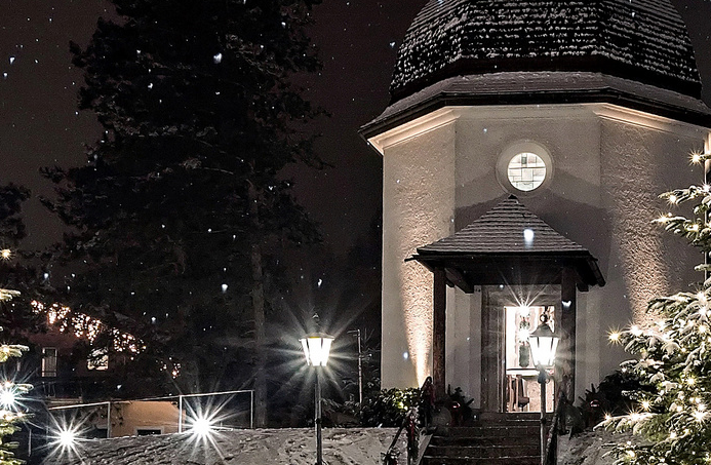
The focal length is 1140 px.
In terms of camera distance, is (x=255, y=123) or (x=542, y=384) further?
(x=255, y=123)

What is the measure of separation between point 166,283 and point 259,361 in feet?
13.0

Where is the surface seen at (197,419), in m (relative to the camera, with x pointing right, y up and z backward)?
(-3.37, -4.02, -24.89)

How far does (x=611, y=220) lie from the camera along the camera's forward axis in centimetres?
2523

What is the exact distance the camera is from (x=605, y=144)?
25.5m

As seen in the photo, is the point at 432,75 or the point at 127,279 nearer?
the point at 432,75

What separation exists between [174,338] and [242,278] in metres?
2.76

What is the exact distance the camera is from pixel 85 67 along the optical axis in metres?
38.9

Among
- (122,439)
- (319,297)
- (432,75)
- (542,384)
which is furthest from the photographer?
(319,297)

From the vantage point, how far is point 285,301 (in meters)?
42.3

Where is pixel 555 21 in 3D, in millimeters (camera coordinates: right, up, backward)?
(4754, 5013, -26906)

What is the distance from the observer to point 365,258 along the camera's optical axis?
2708 inches

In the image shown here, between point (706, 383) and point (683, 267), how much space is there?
1569 centimetres

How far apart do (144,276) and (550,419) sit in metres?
18.2

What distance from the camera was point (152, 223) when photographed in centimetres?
3676

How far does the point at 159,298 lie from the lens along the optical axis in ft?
118

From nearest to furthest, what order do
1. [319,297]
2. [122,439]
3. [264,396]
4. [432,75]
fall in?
[122,439] → [432,75] → [264,396] → [319,297]

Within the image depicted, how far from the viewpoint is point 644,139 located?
26.0 metres

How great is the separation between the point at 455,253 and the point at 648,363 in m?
11.2

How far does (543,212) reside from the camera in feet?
83.1

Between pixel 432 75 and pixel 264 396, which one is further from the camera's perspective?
pixel 264 396

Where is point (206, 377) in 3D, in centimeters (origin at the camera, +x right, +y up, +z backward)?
(-464, -456, -3640)

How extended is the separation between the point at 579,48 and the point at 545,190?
11.8 feet
